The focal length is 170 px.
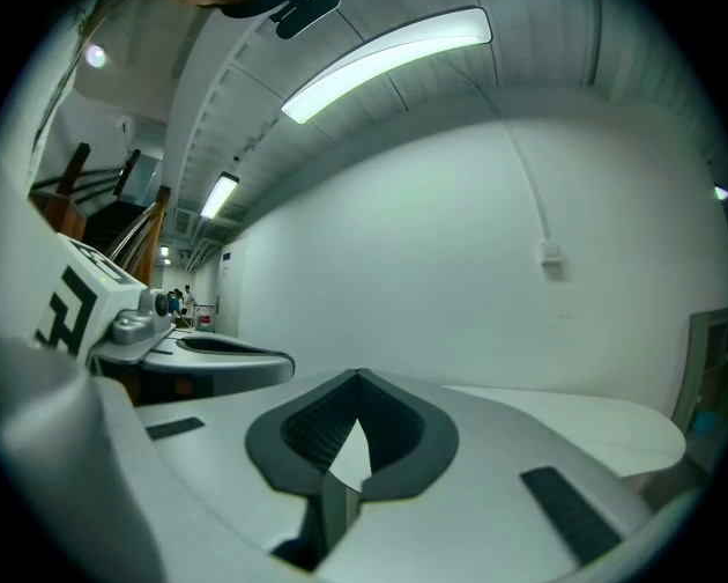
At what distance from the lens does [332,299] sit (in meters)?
1.14

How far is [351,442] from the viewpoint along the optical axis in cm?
37.3

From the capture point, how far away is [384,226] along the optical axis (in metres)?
0.96

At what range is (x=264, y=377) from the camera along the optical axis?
0.343 feet

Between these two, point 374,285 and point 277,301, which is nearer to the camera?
point 374,285

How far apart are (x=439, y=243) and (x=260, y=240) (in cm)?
199.2

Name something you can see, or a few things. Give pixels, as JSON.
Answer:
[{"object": "tabletop", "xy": [594, 418]}]

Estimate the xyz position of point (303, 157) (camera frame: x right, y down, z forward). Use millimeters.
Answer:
(-619, -1362, 1465)

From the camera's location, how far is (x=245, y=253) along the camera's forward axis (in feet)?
6.97

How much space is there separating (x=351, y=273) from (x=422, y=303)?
467 millimetres

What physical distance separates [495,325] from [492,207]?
0.53m

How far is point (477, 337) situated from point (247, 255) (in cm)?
260.2

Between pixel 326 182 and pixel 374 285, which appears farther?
pixel 326 182

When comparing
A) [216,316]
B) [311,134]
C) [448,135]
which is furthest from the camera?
[216,316]

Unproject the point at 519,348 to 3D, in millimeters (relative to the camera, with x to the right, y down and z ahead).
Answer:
(637, 238, 563)

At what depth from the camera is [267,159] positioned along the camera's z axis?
141.0cm

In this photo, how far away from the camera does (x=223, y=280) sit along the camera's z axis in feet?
8.25

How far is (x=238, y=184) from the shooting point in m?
1.74
